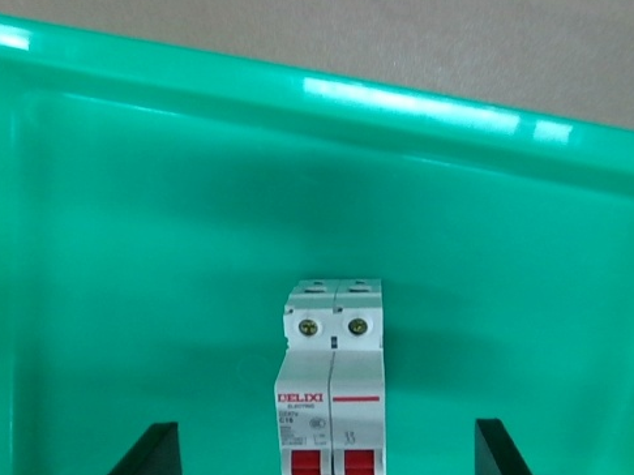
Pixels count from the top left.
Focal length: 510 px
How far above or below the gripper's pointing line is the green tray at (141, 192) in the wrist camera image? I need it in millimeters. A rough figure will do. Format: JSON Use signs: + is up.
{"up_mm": 76}
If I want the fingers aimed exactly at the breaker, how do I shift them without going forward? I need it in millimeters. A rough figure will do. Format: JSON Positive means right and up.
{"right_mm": 1, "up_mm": 14}
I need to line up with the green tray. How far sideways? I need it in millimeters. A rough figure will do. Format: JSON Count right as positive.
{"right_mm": -82}
